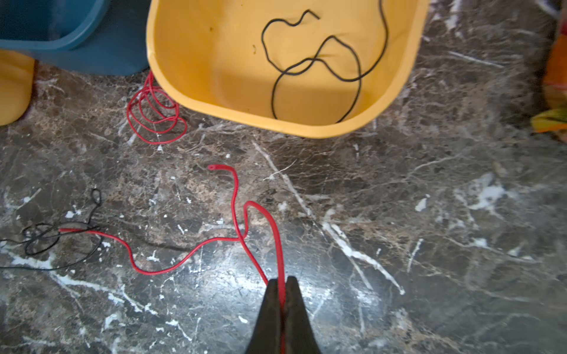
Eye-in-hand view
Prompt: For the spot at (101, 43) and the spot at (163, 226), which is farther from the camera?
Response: the spot at (163, 226)

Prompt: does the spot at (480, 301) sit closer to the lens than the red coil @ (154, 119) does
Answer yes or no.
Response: yes

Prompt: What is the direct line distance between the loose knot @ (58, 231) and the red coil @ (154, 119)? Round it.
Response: 16 cm

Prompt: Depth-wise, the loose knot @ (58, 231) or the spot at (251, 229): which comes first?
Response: the spot at (251, 229)

